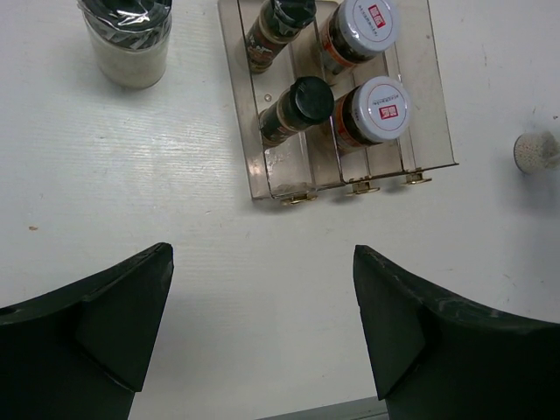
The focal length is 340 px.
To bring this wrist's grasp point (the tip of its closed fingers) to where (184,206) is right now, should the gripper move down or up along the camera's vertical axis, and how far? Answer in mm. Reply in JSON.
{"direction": "up", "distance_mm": 23}

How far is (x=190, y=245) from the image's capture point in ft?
1.158

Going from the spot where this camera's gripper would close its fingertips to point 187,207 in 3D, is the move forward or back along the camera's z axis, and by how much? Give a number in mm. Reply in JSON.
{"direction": "forward", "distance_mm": 204}

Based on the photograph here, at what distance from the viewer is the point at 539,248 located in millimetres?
547

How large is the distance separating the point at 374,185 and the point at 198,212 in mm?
223

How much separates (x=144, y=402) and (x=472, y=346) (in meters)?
0.359

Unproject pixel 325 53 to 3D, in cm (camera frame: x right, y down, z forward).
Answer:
(5.3, -16.5, 35.4)

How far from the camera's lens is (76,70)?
1.045 ft

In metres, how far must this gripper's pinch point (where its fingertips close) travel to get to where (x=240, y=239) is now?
0.225

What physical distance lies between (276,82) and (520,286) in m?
0.484

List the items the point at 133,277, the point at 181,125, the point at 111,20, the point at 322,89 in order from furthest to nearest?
the point at 181,125
the point at 322,89
the point at 111,20
the point at 133,277

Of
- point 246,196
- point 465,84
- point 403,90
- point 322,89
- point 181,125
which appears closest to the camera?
point 322,89

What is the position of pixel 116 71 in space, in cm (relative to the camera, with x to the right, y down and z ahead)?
(-13.7, -12.4, 29.8)

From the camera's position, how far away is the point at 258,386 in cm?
37.6

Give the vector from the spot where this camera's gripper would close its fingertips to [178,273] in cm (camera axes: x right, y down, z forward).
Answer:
(-9.1, 4.4, 19.9)

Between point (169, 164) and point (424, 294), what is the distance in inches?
11.98

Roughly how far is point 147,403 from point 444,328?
351mm

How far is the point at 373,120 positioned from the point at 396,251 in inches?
7.82

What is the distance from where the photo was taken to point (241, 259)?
372 mm

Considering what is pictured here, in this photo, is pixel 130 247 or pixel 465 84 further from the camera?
pixel 465 84

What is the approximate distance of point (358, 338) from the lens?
0.423 m

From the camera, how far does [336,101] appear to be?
1.172 feet

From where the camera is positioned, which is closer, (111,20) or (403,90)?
(111,20)

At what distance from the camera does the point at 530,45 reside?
0.548 meters

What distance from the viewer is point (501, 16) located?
0.526 meters

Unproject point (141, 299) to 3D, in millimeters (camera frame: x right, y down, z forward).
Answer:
(-45, 29, 115)
